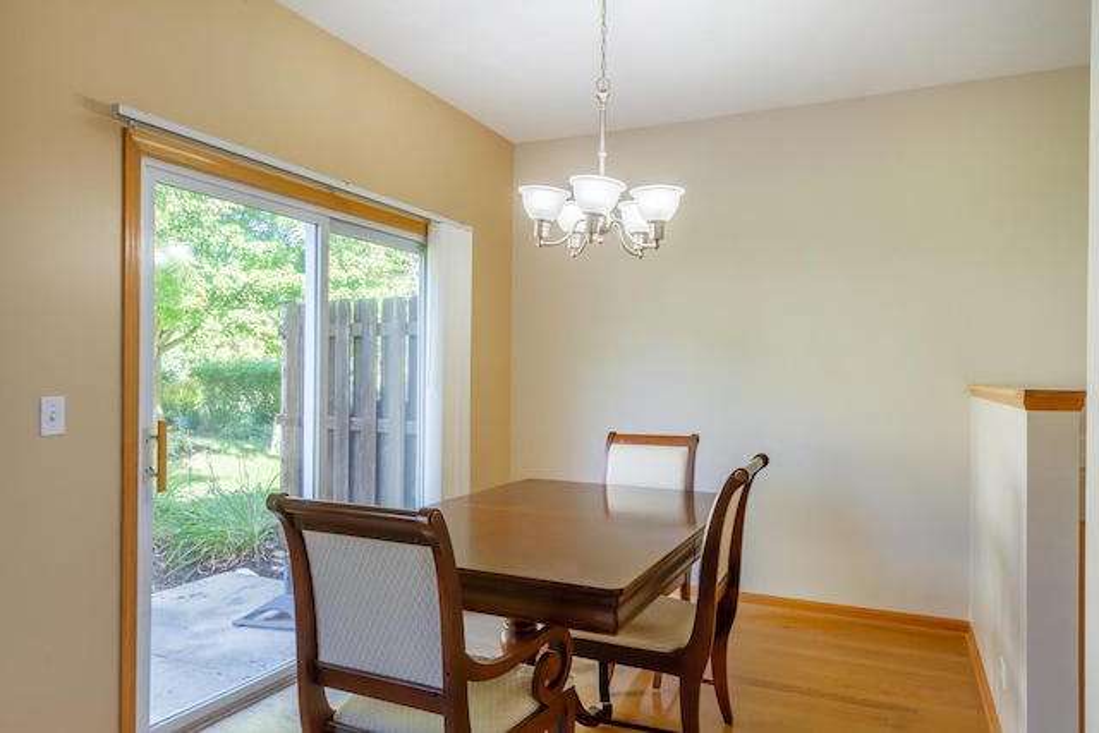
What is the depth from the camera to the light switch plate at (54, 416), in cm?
203.5
